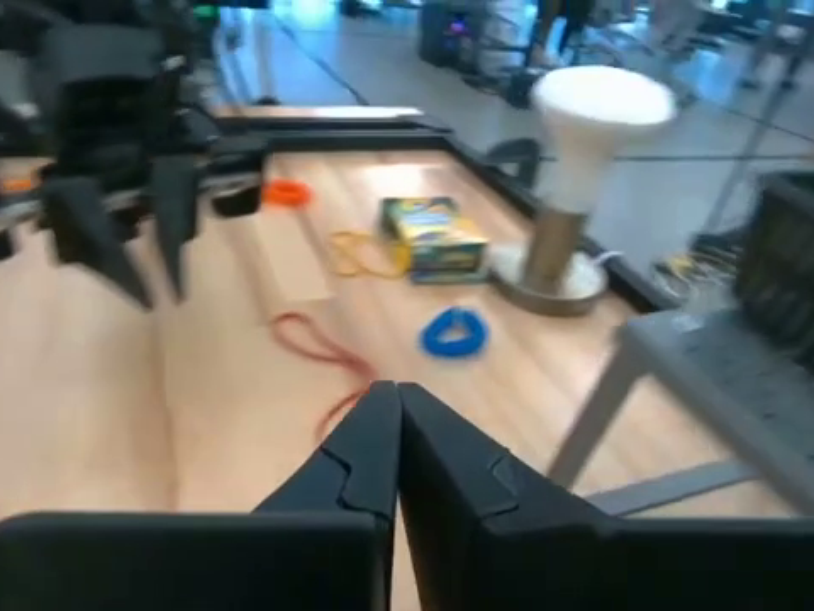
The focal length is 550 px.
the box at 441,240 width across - 84 mm
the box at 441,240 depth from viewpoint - 478 mm
